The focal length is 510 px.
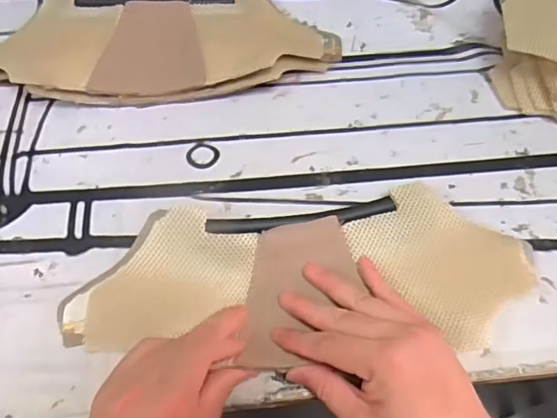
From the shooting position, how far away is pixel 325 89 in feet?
1.687

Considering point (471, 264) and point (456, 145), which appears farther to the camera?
point (456, 145)

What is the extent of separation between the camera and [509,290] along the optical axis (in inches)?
15.91

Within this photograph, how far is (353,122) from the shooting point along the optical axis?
0.502m

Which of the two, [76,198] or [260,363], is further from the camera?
[76,198]

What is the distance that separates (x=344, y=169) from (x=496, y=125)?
160mm

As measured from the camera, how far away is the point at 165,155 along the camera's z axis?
485 mm

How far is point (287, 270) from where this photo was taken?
1.357 feet

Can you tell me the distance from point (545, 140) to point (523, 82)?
0.062 metres

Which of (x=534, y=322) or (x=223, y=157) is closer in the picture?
(x=534, y=322)

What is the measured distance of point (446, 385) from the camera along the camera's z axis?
1.067ft

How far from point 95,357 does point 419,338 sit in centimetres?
23.7

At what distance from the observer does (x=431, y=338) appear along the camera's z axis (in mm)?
340

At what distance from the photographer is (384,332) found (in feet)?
1.110

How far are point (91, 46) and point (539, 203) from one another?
450 millimetres

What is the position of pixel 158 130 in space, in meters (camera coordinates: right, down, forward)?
(-0.116, -0.077, 0.503)

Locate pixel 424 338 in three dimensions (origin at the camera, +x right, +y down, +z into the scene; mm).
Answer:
(95, 85, 334)

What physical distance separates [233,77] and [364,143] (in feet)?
0.461

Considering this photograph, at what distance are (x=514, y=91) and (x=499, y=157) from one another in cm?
7.5

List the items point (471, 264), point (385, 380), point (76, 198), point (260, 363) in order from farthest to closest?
1. point (76, 198)
2. point (471, 264)
3. point (260, 363)
4. point (385, 380)

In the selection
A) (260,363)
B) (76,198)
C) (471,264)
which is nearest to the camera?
(260,363)

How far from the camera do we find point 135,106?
1.666 ft

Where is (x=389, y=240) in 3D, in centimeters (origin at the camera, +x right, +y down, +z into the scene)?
(9.3, 2.6, 42.3)
